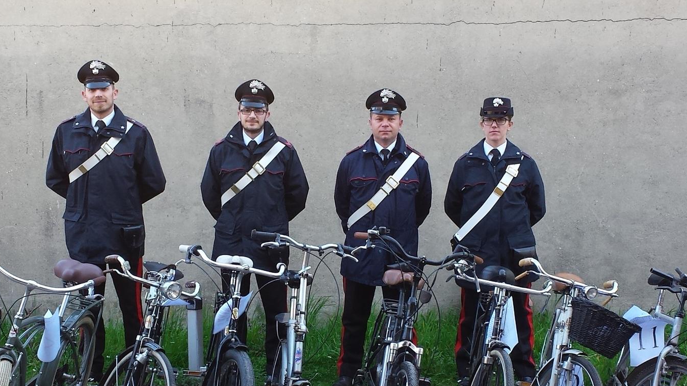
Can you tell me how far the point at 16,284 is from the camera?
7.92m

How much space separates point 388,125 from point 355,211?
1.78ft

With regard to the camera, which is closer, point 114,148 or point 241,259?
point 241,259

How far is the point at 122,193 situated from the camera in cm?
610

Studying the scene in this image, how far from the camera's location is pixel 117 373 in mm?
4898

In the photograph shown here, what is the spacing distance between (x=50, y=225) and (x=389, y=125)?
306cm

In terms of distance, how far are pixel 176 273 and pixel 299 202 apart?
146 centimetres

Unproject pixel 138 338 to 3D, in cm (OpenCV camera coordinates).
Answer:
(-95, 68, 481)

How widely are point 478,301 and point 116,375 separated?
6.46 feet

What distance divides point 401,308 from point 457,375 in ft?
4.50

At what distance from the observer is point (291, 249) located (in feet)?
25.4

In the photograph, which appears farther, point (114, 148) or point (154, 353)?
point (114, 148)

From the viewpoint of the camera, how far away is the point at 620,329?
4950 mm

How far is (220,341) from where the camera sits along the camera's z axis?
4887mm

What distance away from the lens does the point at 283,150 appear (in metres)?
6.15

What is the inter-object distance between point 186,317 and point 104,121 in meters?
1.61

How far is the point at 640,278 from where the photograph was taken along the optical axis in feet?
25.6

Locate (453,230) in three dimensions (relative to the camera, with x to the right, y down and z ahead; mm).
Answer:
(807, 278, 7737)

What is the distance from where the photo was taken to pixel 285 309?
6221 mm

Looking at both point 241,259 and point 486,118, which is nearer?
point 241,259

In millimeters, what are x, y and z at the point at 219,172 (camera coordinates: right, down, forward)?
(-729, -120, 6140)
